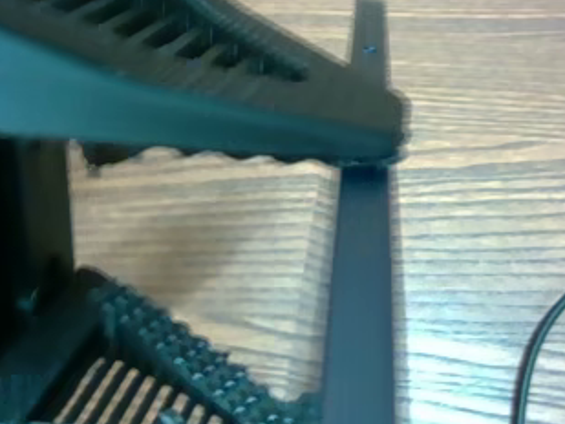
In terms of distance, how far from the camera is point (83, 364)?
0.463 ft

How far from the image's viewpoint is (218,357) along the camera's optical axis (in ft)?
0.467

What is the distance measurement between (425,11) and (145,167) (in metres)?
0.210

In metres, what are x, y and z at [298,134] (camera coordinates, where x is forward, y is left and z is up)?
(0.075, -0.002, 0.010)

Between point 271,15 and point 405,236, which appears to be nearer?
point 405,236

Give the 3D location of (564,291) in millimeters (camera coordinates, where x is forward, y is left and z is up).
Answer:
(296, -140, -40)

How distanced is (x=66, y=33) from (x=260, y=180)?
10.54 inches

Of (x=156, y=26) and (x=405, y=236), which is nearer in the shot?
(x=156, y=26)

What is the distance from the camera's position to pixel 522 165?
33.4 centimetres

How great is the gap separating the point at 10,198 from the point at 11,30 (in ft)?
0.230

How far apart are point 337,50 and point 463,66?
0.258 feet

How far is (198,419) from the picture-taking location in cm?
13.7

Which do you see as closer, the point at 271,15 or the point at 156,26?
the point at 156,26

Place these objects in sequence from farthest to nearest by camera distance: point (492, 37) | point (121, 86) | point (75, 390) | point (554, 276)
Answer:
point (492, 37)
point (554, 276)
point (75, 390)
point (121, 86)

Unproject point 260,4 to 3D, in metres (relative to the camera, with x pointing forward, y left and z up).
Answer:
(0.408, 0.015, 0.141)

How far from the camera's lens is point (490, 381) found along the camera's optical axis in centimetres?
27.6

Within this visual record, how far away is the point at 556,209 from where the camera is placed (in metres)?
0.319

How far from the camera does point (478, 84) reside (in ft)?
1.196

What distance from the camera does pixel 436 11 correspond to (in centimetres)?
39.6

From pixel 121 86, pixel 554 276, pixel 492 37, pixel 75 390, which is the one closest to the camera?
pixel 121 86

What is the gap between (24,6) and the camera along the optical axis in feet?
0.227

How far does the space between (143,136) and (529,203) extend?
0.956 feet

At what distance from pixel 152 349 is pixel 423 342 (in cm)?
17.7
